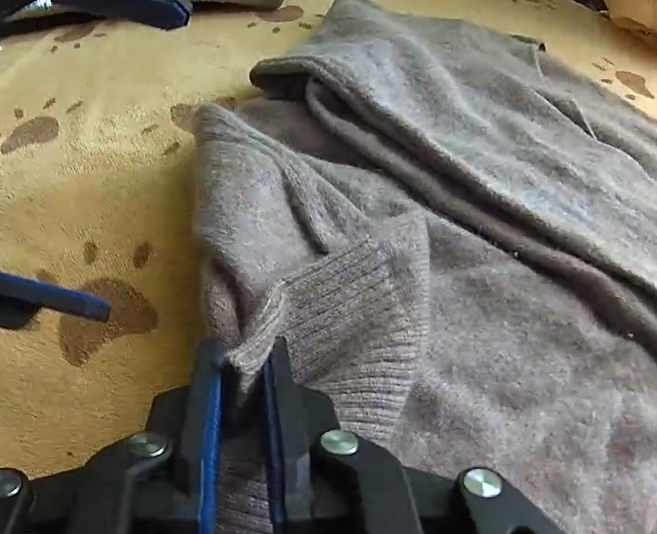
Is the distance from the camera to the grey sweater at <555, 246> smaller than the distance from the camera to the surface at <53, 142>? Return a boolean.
true

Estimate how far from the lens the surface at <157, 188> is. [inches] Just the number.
8.6

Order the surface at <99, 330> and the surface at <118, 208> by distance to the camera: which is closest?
surface at <99, 330>

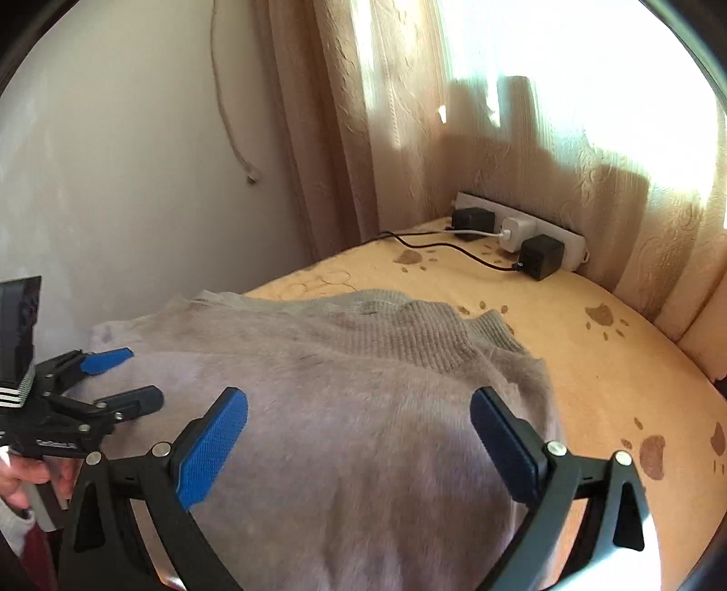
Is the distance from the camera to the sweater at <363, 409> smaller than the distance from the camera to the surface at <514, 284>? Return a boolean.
true

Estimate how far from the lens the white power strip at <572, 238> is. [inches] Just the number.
11.2

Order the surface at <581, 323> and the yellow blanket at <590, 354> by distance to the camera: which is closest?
yellow blanket at <590, 354>

